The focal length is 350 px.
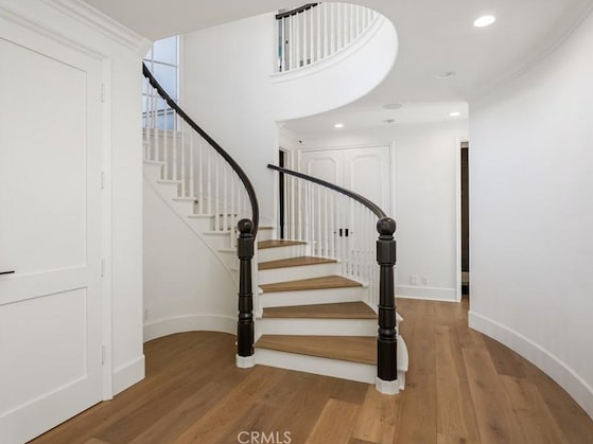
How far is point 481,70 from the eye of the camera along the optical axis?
300 cm

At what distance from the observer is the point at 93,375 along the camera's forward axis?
7.19 feet

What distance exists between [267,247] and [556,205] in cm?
245

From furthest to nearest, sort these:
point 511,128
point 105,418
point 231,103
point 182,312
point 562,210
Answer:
point 231,103 > point 182,312 > point 511,128 > point 562,210 > point 105,418

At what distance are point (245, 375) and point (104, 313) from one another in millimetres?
1106

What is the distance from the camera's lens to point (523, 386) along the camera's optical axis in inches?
97.4

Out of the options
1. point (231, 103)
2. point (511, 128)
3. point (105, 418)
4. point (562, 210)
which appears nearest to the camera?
point (105, 418)

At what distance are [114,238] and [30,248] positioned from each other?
0.51 meters

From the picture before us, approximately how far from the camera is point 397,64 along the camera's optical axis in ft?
9.44

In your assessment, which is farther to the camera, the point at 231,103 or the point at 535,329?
the point at 231,103

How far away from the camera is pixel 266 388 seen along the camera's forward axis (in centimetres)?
243

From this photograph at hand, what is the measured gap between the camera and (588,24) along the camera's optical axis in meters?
2.14

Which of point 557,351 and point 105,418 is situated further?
point 557,351

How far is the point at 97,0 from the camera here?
2000mm

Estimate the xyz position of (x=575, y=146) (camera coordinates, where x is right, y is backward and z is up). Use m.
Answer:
(1.82, -2.30, 0.49)

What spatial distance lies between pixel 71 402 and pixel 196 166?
2.86 meters

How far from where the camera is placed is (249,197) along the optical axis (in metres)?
3.54

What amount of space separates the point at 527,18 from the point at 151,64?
425 centimetres

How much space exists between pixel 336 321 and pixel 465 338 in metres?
1.42

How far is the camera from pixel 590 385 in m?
2.15

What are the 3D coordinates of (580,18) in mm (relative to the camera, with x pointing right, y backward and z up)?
(1780, -2199, 1276)

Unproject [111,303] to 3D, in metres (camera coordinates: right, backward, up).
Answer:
(-1.23, -2.29, -0.54)

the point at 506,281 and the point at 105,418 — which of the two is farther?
the point at 506,281
